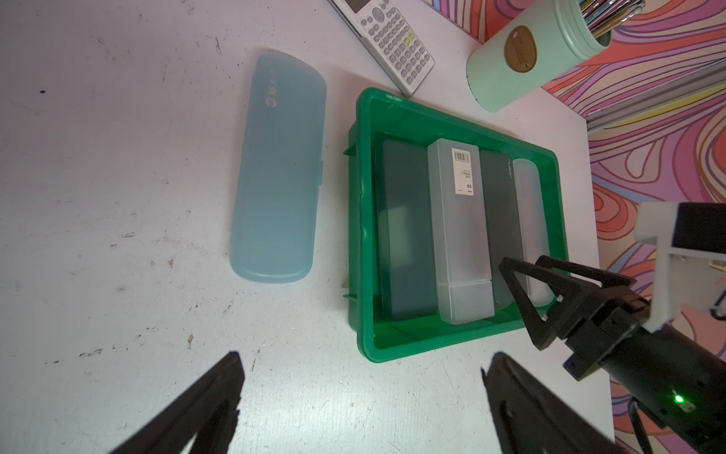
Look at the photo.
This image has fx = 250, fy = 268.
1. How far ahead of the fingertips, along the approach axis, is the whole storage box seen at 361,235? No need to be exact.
0.14 meters
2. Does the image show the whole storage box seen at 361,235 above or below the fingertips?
above
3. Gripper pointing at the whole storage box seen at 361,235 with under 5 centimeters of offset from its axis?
yes
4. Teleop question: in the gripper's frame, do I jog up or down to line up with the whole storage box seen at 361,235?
down
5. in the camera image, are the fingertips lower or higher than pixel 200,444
higher
